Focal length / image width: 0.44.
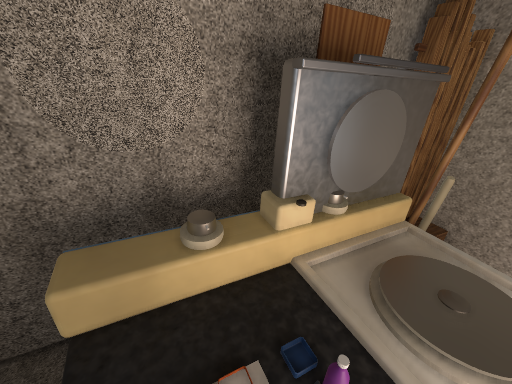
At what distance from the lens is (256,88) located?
5.061 feet

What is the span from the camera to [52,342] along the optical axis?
163.3 centimetres

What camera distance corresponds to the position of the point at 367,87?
1.156 meters

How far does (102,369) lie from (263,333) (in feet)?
1.851

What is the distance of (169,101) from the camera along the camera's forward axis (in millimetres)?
1342

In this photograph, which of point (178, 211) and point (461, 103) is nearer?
point (178, 211)

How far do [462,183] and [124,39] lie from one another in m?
3.020

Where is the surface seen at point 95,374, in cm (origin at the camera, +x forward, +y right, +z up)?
(77.8, -52.8, -60.1)

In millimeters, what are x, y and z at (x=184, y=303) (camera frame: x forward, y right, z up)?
(1036, -314, -489)

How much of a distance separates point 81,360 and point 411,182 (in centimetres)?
277.9

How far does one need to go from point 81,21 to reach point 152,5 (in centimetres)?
32.3

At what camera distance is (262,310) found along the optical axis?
1.029m

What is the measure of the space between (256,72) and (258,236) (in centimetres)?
103.7

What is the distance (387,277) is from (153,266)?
107.4 centimetres

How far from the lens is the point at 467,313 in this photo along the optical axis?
3.257 feet

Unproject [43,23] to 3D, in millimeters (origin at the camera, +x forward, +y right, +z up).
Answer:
(1001, -900, 714)

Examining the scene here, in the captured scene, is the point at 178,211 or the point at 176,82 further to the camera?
the point at 178,211

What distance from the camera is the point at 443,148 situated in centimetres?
241.1

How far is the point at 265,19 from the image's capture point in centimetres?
139.3

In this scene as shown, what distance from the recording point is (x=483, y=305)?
1035 millimetres

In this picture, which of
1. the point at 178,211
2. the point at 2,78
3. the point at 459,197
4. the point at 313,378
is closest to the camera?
the point at 313,378

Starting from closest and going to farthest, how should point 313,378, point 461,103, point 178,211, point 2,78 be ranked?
point 313,378 → point 2,78 → point 178,211 → point 461,103
